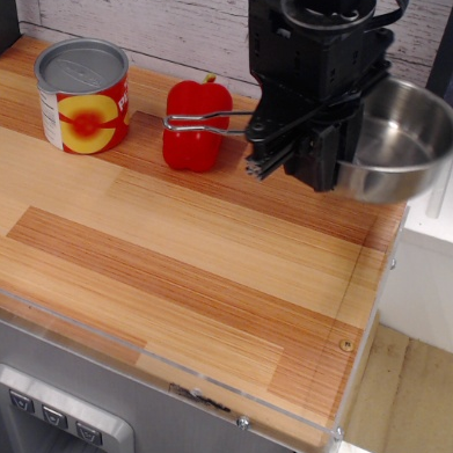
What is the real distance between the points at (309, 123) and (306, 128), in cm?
0.3
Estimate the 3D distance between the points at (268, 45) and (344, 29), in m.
0.05
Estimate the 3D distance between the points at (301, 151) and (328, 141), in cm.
1.4
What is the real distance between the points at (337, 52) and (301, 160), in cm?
7.4
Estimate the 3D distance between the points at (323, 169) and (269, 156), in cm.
4.3
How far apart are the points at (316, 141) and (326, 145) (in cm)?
0.9
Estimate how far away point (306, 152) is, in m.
0.35
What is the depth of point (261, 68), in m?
0.35
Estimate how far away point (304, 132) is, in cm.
34.7
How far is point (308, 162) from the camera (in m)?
0.37
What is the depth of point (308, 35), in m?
0.32
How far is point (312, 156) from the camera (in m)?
0.35
